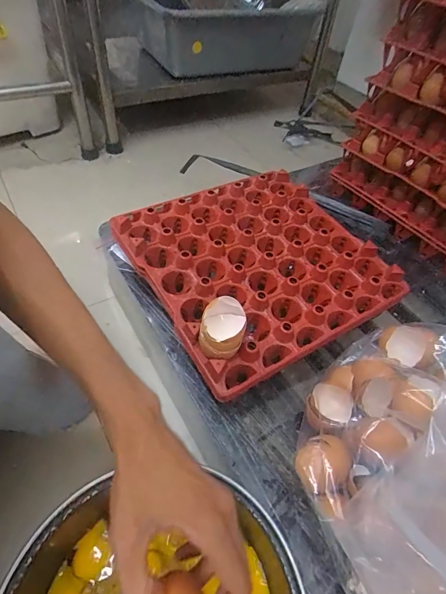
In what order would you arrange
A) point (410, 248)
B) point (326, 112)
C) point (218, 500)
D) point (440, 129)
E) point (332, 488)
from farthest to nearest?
point (326, 112) > point (410, 248) > point (440, 129) > point (332, 488) > point (218, 500)

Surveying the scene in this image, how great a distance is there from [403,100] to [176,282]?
0.403 metres

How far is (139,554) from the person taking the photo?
0.657 ft

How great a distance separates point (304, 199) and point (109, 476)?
44.2cm

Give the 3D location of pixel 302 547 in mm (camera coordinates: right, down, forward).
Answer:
(69, 217, 306)

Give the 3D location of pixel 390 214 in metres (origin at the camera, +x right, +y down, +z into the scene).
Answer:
(0.273, -0.135, 0.578)

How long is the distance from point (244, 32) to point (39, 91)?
0.470 meters

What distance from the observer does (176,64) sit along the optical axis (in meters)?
0.905

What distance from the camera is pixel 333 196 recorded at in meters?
0.634

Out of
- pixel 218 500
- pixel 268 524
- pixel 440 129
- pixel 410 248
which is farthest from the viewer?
pixel 410 248

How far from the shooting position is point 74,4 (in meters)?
0.730

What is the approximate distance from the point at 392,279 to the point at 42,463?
0.501m

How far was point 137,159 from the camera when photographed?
0.909 meters

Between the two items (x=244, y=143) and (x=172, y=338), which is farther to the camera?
(x=244, y=143)

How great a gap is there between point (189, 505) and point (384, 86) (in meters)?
0.563

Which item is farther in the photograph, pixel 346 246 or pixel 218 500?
pixel 346 246

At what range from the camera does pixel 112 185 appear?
2.983ft

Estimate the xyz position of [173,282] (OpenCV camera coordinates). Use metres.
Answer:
(-0.061, -0.018, 0.436)

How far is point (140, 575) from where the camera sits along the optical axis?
0.646 feet

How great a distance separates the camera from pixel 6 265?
0.842ft

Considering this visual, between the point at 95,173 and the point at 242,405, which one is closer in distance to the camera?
the point at 242,405

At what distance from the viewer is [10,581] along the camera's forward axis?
0.894 feet

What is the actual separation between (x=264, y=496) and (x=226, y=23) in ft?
2.975
